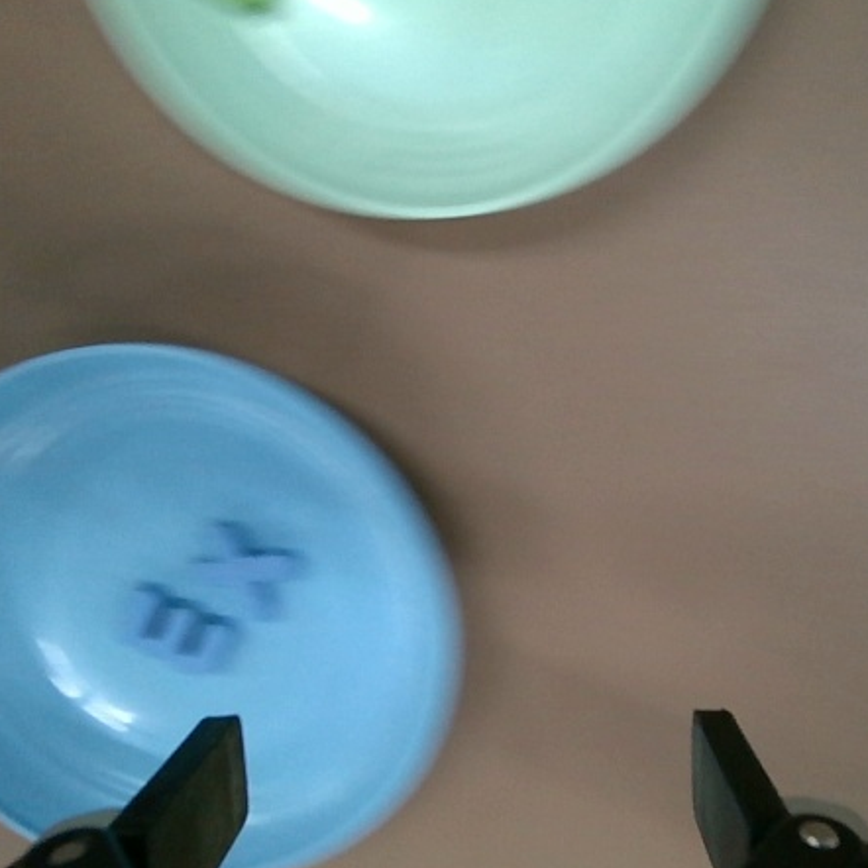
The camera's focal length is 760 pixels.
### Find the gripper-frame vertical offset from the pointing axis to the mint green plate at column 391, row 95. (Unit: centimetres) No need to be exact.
Looks like 16 cm up.

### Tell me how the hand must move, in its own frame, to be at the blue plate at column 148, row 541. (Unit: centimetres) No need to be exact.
12 cm left, 1 cm up and 11 cm forward in the hand's frame.

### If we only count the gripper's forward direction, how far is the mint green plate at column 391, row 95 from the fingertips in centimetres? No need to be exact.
The mint green plate at column 391, row 95 is 9 cm ahead.

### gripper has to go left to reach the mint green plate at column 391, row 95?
yes

